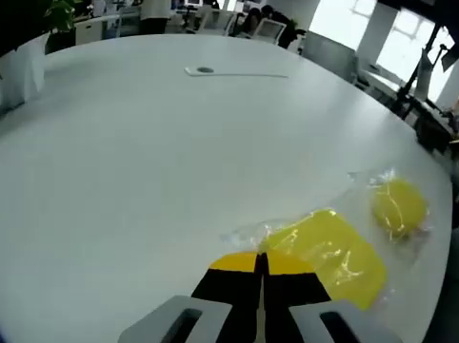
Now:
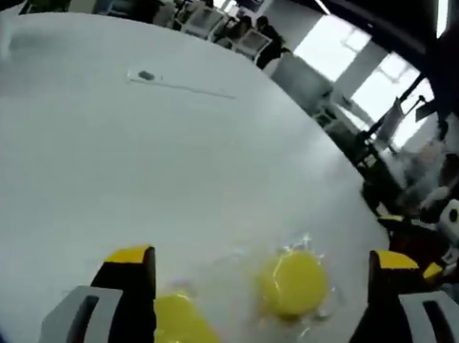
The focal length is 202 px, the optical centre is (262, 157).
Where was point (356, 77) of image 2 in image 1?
[375, 41]
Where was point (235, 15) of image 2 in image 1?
[242, 10]
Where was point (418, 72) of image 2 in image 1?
[433, 23]
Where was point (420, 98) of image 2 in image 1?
[442, 47]
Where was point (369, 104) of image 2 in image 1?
[395, 67]
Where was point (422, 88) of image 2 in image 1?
[441, 37]
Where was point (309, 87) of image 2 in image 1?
[335, 61]
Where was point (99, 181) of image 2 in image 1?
[209, 151]
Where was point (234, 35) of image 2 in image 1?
[248, 29]
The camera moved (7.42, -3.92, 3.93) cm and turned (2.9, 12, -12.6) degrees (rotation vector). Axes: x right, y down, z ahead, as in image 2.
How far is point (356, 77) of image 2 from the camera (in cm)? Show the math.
Same point in image 1: (375, 41)
Lens distortion: too large to triangulate
Depth by eye ≈ 406.8 cm
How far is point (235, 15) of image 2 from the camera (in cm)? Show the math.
Same point in image 1: (242, 10)
Lens distortion: too large to triangulate
Depth by eye ≈ 281.7 cm
